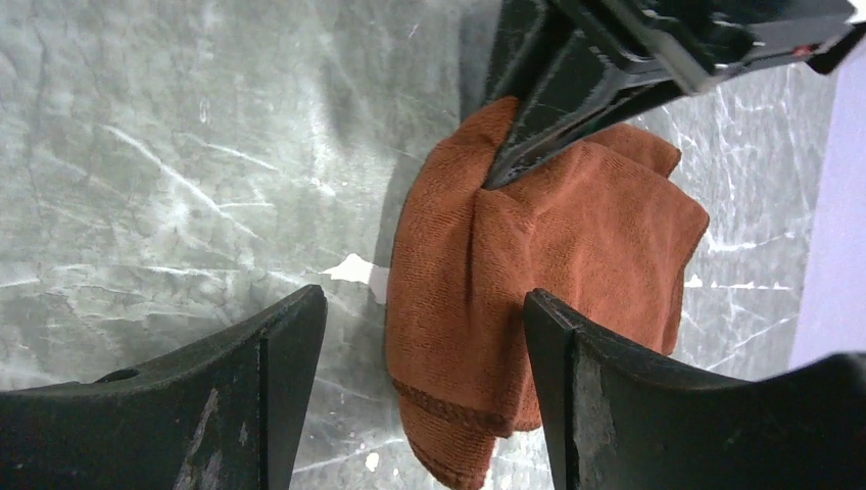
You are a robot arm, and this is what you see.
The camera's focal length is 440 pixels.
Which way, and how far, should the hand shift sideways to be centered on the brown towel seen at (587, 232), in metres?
I'd say 0.084 m to the right.

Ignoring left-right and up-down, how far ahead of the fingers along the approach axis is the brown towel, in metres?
Approximately 0.075 m.

